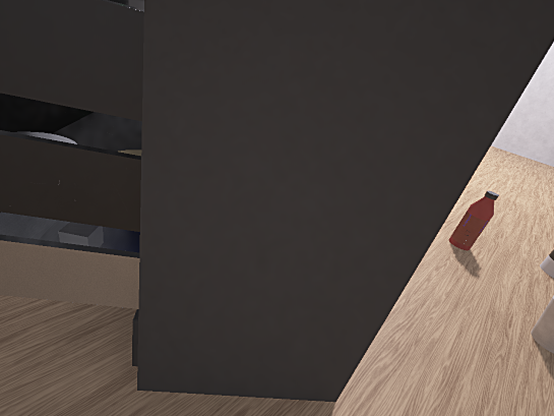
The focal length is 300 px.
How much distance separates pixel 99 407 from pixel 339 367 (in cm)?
27.2

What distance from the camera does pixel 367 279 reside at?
11.37 inches

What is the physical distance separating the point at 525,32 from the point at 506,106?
0.045 meters

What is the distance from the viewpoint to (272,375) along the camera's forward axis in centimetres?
35.3

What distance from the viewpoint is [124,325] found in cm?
41.2

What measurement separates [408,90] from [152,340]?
0.319 metres

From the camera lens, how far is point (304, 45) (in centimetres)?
18.8

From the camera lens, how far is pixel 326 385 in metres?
0.373

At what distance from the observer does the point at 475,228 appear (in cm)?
84.3

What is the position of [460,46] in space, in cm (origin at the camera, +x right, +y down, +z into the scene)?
(11.5, -10.1, 19.7)

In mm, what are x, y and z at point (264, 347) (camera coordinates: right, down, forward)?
(-13, 152, 326)

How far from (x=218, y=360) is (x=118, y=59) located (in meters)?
0.300

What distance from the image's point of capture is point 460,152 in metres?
0.233

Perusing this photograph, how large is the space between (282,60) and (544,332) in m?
0.721

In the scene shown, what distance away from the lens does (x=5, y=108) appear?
1.002 ft

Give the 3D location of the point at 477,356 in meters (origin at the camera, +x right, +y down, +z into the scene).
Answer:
(0.345, 0.257, 0.527)

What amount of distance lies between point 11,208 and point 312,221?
0.249 meters

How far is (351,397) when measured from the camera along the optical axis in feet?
1.326
